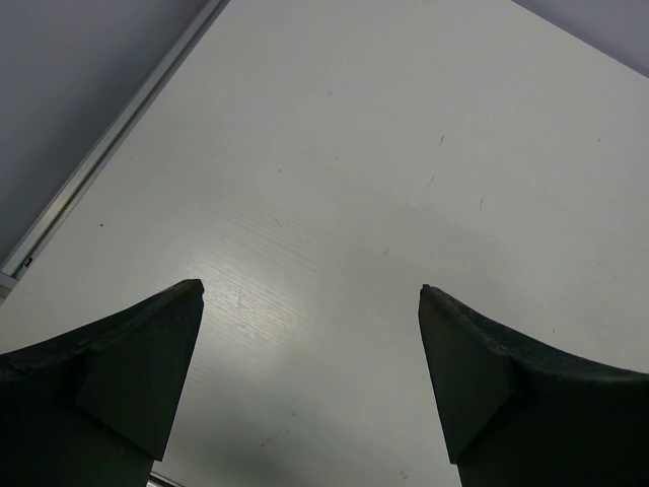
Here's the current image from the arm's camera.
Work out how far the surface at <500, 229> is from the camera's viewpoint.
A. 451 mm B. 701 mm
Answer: A
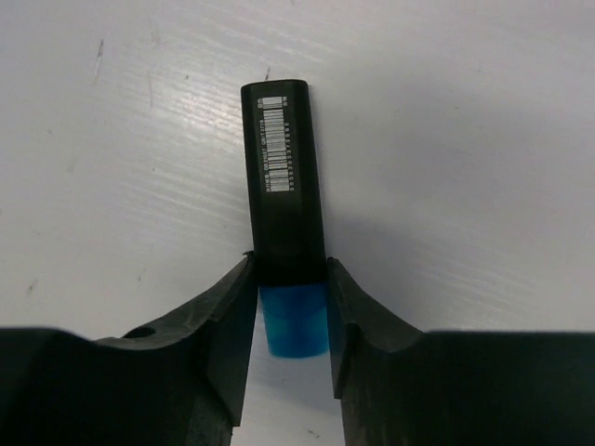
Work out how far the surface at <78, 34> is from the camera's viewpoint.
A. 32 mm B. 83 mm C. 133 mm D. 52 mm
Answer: C
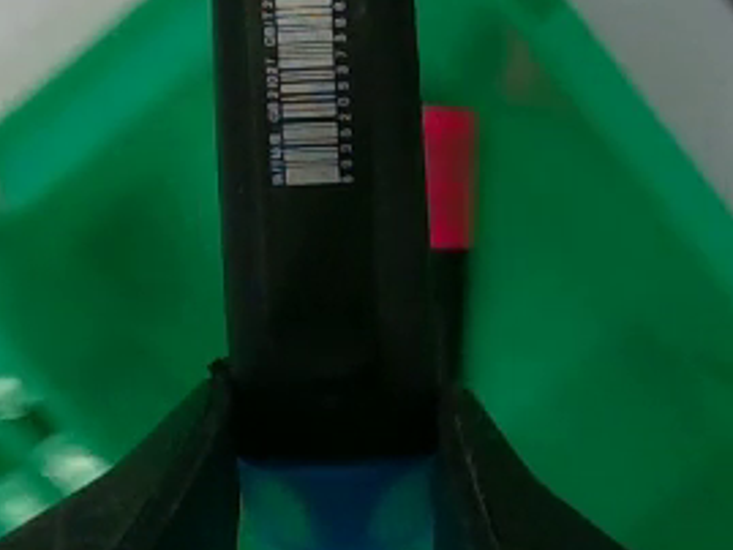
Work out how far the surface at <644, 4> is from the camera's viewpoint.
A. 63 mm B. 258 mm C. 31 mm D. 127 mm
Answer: B
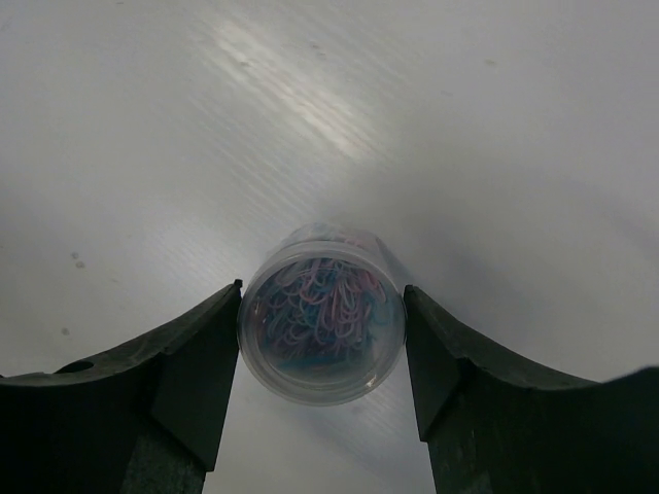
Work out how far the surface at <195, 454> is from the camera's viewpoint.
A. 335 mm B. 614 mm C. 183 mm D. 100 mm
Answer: D
